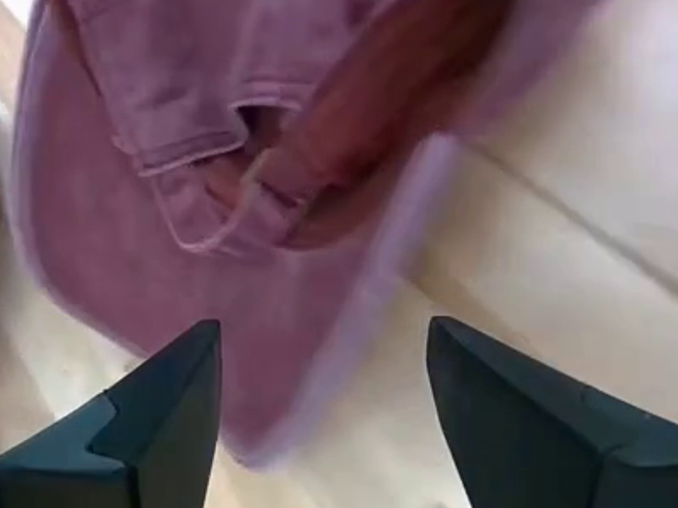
1. The spot at (515, 503) is how far from the camera, in mm? Answer in JSON.
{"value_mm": 78}
2. Compare the spot at (48, 201) with the spot at (26, 272): which one is closer to the camera? Answer in JSON.
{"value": "spot at (48, 201)"}
3. What's the camera's distance to the spot at (289, 89), in mm? Answer in JSON.
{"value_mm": 171}
4. How far does the spot at (418, 99) lie from the point of view of this shot, in mm? Answer in JSON.
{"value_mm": 165}
5. Determine the distance from the spot at (26, 272) to the spot at (413, 255). Answer in mm. Answer in JSON.
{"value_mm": 219}
